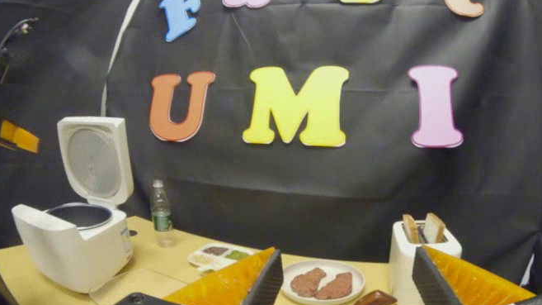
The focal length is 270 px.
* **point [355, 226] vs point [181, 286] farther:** point [355, 226]
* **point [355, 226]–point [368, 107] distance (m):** 0.433
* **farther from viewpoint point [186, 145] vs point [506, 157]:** point [186, 145]
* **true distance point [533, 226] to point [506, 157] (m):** 0.315
